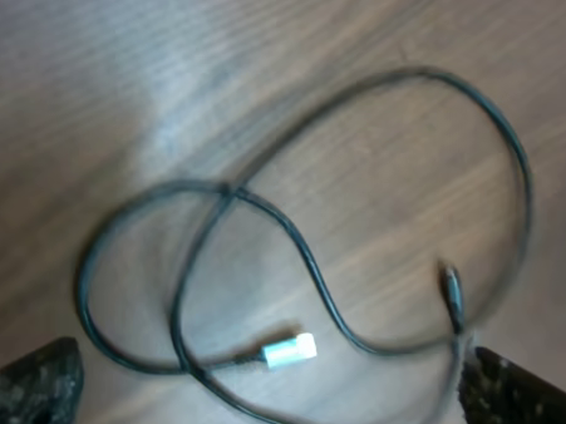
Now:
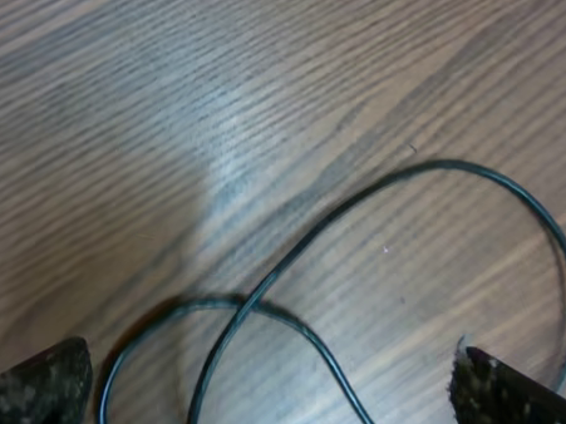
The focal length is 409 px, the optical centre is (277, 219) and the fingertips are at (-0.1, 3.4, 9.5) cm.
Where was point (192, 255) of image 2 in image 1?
[180, 134]
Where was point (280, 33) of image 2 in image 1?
out of view
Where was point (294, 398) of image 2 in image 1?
[269, 287]
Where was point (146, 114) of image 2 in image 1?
out of view
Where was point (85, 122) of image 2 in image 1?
out of view
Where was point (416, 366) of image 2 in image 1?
[380, 266]
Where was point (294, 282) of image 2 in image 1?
[278, 173]
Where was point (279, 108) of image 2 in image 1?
out of view
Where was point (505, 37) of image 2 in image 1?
out of view
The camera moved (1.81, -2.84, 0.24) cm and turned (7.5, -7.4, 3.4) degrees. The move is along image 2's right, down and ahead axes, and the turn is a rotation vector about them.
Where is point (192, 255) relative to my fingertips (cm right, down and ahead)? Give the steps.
Match in image 1: (180, 134)
Lens distortion: small
Without the rotation = (180, 134) rotated by (-7.5, 7.4, -3.4) degrees = (233, 194)
Disparity in y = 194 − 255 = -61 px
Pixels from centre = 194 − 219 = -25 px
Depth = (focal length × move down − pixels from centre × move ahead) / disparity = (409 × (-2.84) − (-25) × 0.24) / (-61) = (-1161.56 − (-6)) / (-61) = -1155.56 / (-61) = 18.9 cm
Right of the camera = (x − centre x) × depth / focal length = (192 − 277) × 18.9 / 409 = -3.9 cm
Down from the camera = (y − centre y) × depth / focal length = (255 − 219) × 18.9 / 409 = 1.7 cm
Offset = (right, down, depth) − fingertips = (-3.9, 1.7, 18.9) − (-0.1, 3.4, 9.5) = (-3.8, -1.7, 9.4) cm
Between the fingers? no
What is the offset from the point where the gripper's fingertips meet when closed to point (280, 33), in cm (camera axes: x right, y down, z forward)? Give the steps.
Match in image 1: out of view, so can't triangulate
Depth ≈ 19.4 cm
Right of the camera = (x − centre x) × depth / focal length = (280 − 277) × 19.4 / 409 = 0.1 cm
Down from the camera = (y − centre y) × depth / focal length = (33 − 219) × 19.4 / 409 = -8.8 cm
Offset = (right, down, depth) − fingertips = (0.1, -8.8, 19.4) − (-0.1, 3.4, 9.5) = (0.2, -12.2, 9.9) cm
Between the fingers? no
